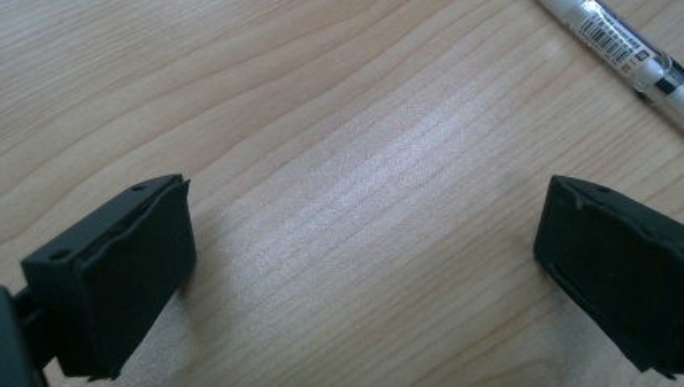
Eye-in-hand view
From the lens, point x=558, y=97 is about 4.7 inches away.
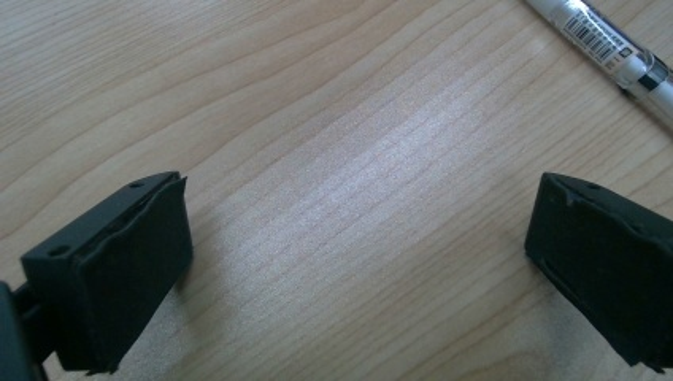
From the lens, point x=583, y=89 is about 4.7 inches away.
